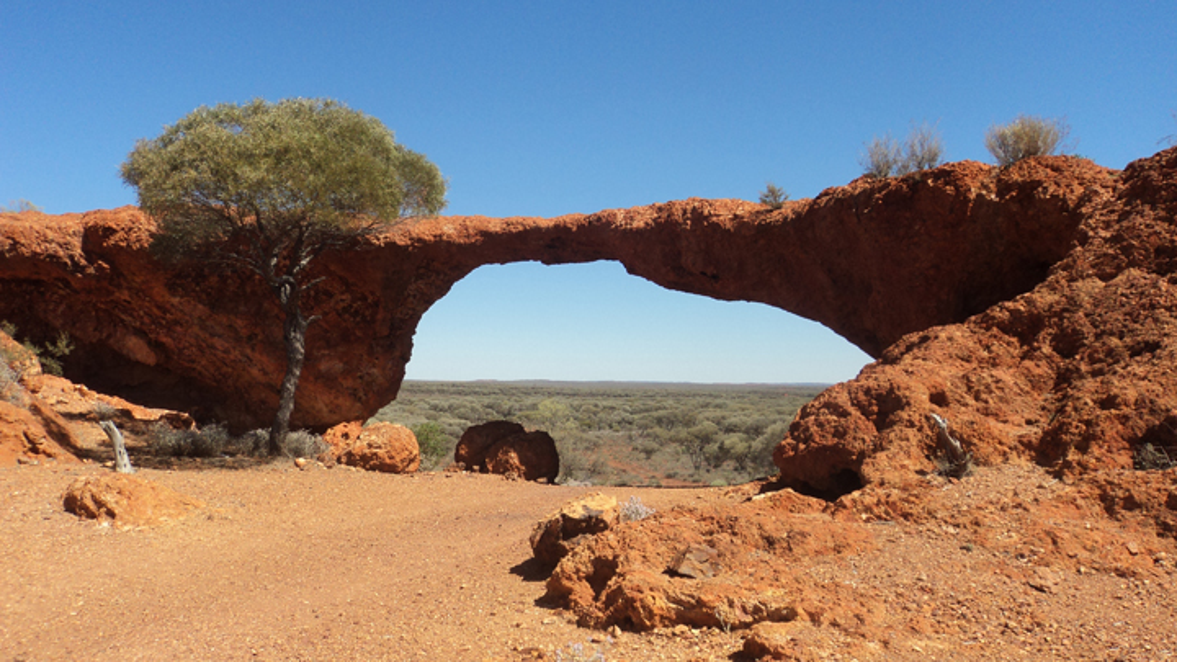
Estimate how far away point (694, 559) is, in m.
4.289
